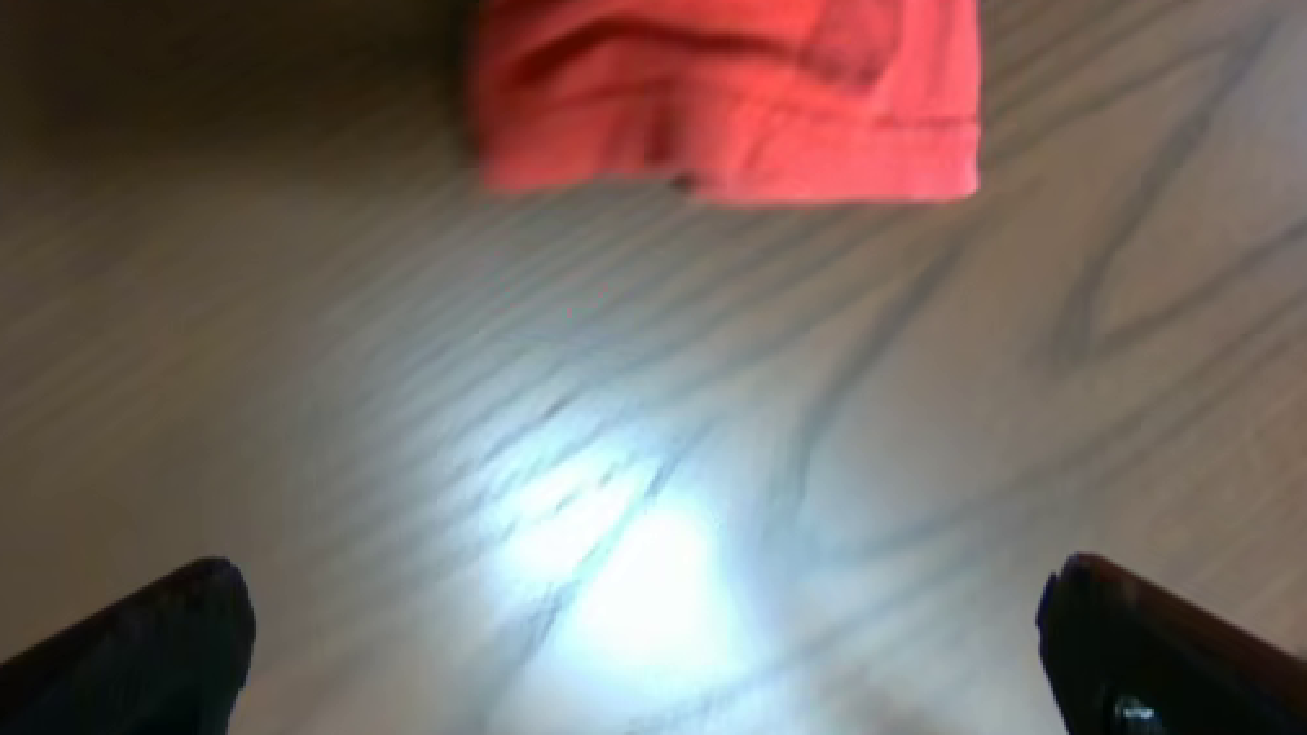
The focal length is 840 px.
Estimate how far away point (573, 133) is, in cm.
18.6
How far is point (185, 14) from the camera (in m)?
0.163
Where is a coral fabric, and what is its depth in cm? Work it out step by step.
Position in the image: (728, 42)
Edges: (482, 20), (977, 20)
Size in pixels = 977 - 482 = 495 px
Physical size ≈ 11.8 cm
Depth = focal length × physical size / size in pixels = 840 × 11.8 / 495 = 20.0 cm
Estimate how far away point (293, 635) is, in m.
0.191
